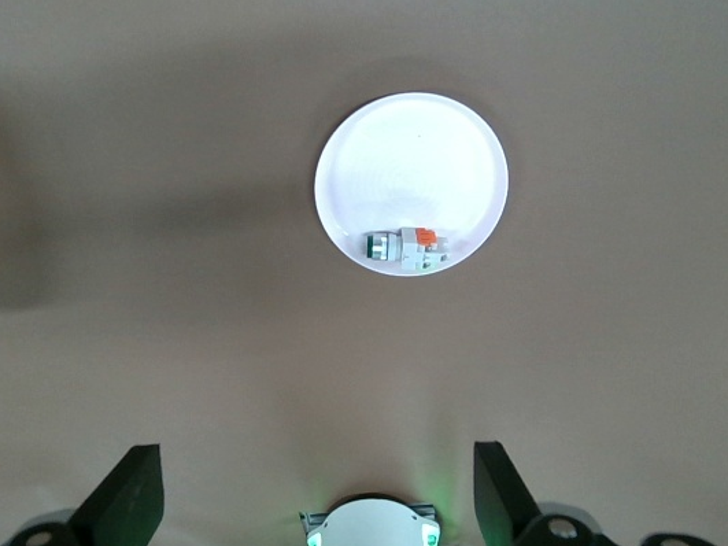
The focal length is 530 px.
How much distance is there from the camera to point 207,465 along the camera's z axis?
27.87 inches

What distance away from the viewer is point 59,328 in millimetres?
599

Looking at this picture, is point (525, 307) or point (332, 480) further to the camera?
point (332, 480)

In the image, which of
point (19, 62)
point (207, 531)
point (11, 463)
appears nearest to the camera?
point (19, 62)

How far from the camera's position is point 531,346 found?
620 millimetres

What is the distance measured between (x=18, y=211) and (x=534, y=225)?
1.733ft

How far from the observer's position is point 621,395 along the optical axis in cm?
65.8

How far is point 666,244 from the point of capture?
559 millimetres

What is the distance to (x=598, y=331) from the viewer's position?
0.611m

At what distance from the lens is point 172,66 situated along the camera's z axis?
46.5 centimetres

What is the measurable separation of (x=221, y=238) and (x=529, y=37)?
0.350 m

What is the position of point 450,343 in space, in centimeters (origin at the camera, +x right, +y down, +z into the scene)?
(9.9, 8.1, 61.6)

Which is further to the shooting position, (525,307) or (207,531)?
(207,531)

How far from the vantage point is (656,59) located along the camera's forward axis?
0.469 meters

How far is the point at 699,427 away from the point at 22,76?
2.816ft

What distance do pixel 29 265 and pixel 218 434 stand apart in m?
0.302

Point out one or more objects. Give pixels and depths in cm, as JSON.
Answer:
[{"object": "pink plate", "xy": [417, 155], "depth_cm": 50.8}]

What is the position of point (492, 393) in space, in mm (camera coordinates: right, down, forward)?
(157, 146, 653)
